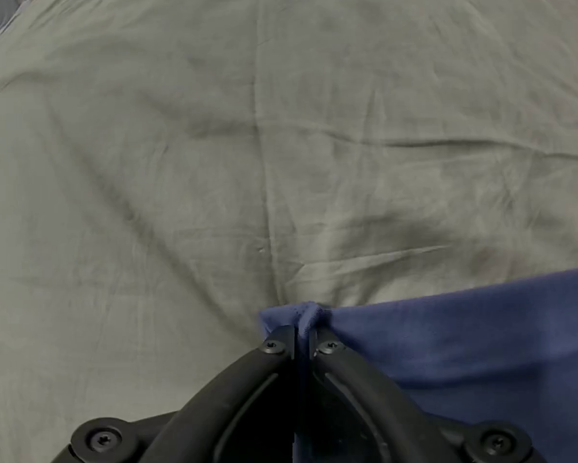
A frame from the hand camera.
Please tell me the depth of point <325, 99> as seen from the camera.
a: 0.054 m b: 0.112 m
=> b
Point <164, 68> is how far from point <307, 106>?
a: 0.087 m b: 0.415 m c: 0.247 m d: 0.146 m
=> a
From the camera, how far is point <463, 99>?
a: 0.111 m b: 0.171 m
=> a
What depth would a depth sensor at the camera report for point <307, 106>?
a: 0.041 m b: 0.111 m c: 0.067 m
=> b
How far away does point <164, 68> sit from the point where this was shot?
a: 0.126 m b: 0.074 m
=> a
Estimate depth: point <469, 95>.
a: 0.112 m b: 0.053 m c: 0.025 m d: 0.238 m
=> a
